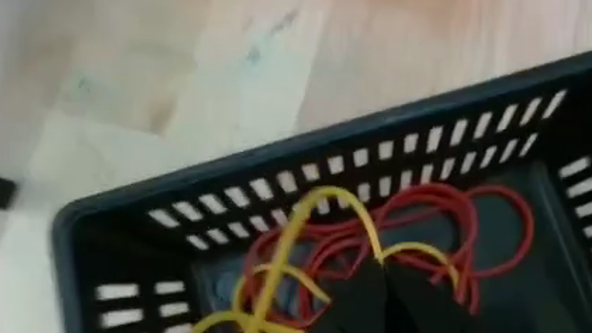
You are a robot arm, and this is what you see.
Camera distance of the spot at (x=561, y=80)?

About 11.4 cm.

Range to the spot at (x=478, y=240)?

About 15.2 cm.

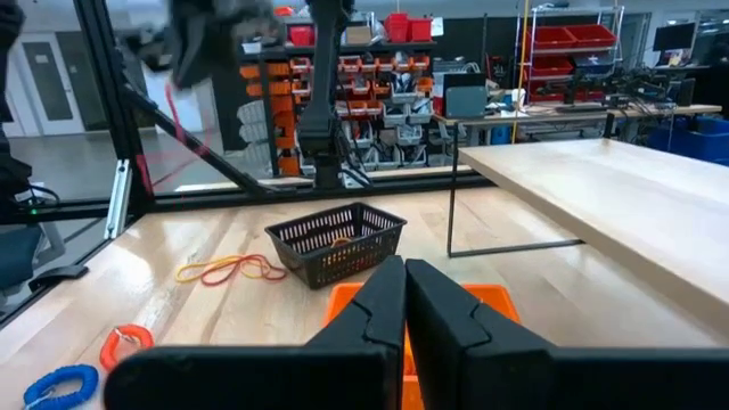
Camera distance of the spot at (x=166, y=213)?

About 69.9 cm.

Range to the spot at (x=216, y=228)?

About 62.5 cm.

